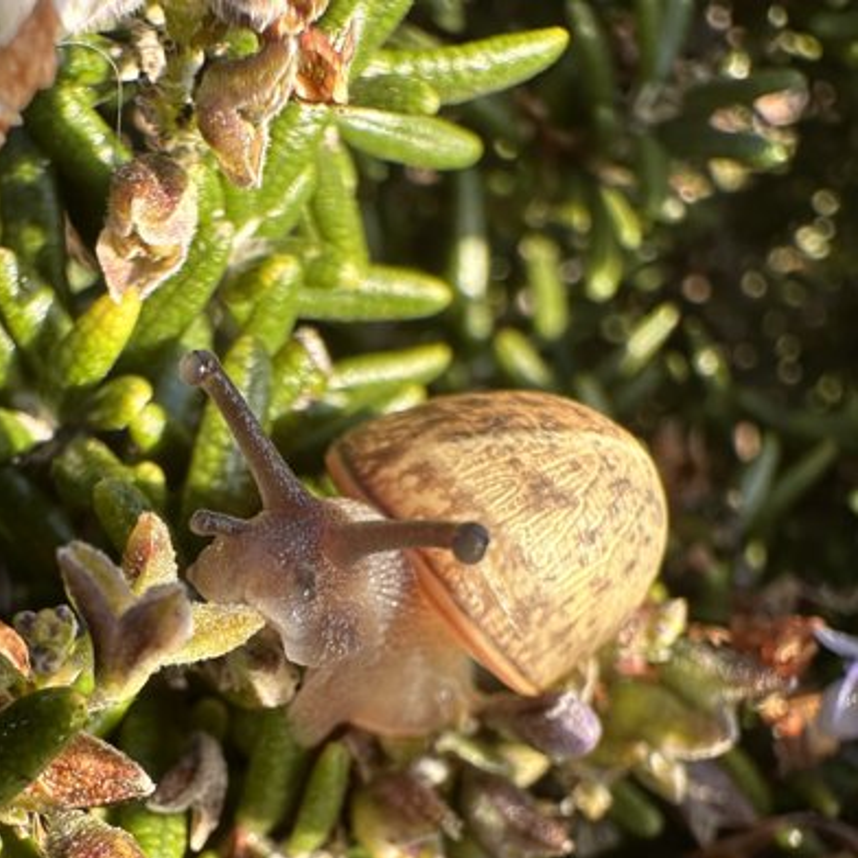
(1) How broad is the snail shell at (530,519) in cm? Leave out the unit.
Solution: 1.2
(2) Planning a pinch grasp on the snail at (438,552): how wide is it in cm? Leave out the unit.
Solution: 1.2
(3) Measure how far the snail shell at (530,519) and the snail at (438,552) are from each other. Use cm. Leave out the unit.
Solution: 0.4
